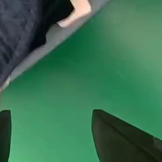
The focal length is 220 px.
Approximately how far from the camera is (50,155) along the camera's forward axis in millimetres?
258

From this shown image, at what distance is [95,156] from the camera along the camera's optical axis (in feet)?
0.822

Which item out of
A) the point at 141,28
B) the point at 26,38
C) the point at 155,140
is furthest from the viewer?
the point at 141,28

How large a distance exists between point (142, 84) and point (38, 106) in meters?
0.115

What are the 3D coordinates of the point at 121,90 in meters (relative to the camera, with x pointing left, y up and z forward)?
(-0.040, -0.010, 0.240)

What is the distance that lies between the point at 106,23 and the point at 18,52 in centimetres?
13.2

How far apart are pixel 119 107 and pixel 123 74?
0.116 ft

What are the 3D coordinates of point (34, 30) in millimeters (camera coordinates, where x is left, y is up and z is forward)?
(26, 28, 119)

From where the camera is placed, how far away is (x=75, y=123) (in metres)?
0.249

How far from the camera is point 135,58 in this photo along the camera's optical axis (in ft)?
0.770

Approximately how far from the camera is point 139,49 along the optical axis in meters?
0.233

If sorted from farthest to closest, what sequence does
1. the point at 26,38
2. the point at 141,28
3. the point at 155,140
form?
the point at 141,28 > the point at 26,38 > the point at 155,140

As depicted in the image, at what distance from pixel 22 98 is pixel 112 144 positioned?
7.11 inches

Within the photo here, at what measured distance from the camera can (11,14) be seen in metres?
0.119

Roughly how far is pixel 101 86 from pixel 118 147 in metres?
0.154

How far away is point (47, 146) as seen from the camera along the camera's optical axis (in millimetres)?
257

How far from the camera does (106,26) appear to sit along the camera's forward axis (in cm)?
23.5

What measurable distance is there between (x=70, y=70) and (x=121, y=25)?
70mm

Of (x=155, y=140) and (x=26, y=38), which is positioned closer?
(x=155, y=140)

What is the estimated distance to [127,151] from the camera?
0.082 m

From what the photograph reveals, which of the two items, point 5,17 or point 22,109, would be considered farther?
point 22,109

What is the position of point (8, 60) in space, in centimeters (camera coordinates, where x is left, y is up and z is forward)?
(4.6, 1.3, 13.0)

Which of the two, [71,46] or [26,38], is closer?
[26,38]
